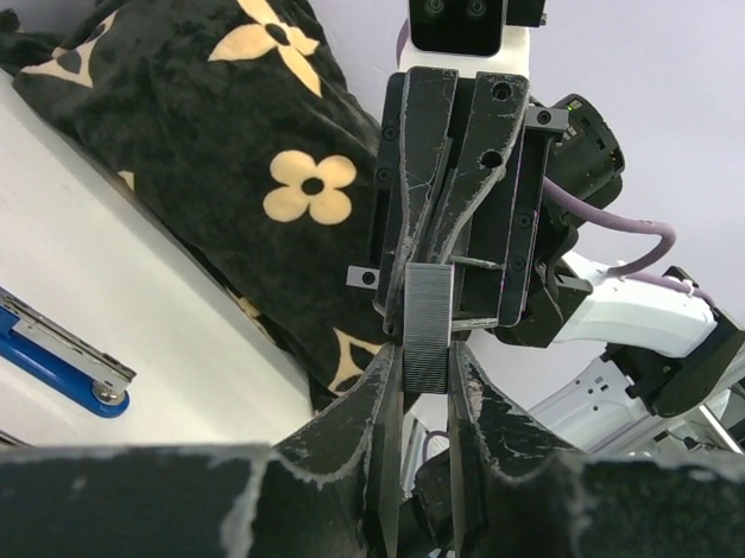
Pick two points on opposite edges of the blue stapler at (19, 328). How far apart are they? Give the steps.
Real size ≈ 3.9 cm
Endpoints: (3, 355), (32, 309)
Size in pixels = sqrt((32 - 3)^2 + (355 - 309)^2) = 54 px
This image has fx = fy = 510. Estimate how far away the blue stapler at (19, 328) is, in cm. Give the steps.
Distance from the camera = focal length * real size / size in pixels = 510 * 3.9 / 54 = 36.8 cm
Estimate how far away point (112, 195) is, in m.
0.63
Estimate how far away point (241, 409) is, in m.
0.57
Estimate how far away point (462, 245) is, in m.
0.20
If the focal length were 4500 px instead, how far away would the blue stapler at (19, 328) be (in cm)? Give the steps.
Distance from the camera = focal length * real size / size in pixels = 4500 * 3.9 / 54 = 325.0 cm
